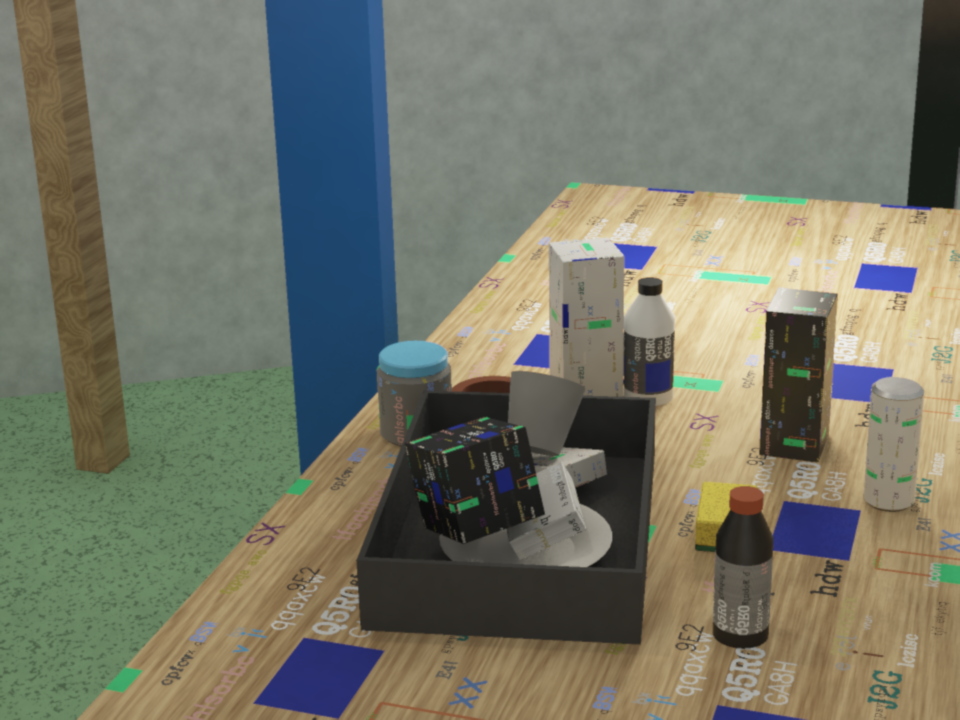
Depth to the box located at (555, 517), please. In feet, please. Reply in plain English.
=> The box located at (555, 517) lies at roughly 5.3 feet from the camera.
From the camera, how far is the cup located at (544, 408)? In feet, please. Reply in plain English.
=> The camera is separated from the cup located at (544, 408) by 5.6 feet.
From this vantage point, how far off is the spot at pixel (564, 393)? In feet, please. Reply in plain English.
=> The image puts the spot at pixel (564, 393) at a depth of 5.6 feet.
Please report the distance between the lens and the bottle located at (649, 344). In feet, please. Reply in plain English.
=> The range from the camera to the bottle located at (649, 344) is 6.4 feet.
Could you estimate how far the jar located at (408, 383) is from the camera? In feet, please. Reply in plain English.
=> The range from the camera to the jar located at (408, 383) is 6.0 feet.
